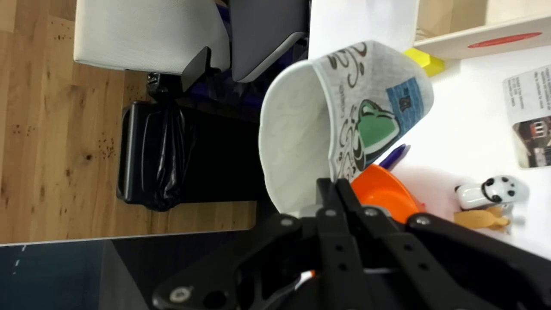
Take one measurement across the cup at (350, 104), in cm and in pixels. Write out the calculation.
Actual size ≈ 10.9 cm
Opposite edges: (261, 160), (417, 64)
Size in the image = √((417 − 261)² + (160 − 64)²) = 183 px
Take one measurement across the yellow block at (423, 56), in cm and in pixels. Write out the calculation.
Actual size ≈ 3.8 cm
Opposite edges: (413, 48), (440, 72)
Size in the image = √((440 − 413)² + (72 − 48)²) = 36 px
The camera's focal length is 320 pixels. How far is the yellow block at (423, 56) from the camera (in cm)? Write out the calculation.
Depth = focal length × actual size / size in the image = 320 × 3.8 / 36 = 33.8 cm
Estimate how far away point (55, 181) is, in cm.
142.1
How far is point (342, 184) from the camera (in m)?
0.158
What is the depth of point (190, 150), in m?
1.482
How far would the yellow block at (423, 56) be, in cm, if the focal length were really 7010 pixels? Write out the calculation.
Depth = focal length × actual size / size in the image = 7010 × 3.8 / 36 = 739.9 cm
